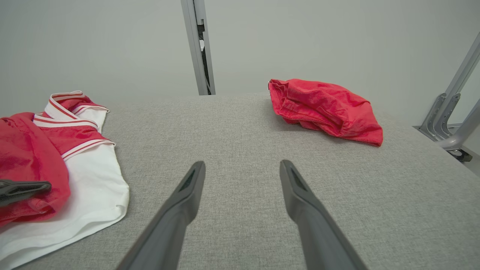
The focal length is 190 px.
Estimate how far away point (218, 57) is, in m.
0.668
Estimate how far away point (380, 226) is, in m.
0.164
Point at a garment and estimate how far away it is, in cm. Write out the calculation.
Position in the image: (317, 104)
Opposite edges: (269, 91), (377, 122)
Apparent size = √((377 − 269)² + (122 − 91)²) = 112 px
True size ≈ 16.0 cm
Distance from the camera = focal length × true size ÷ apparent size = 190 × 16.0 ÷ 112 = 27.1 cm
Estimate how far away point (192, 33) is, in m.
0.614
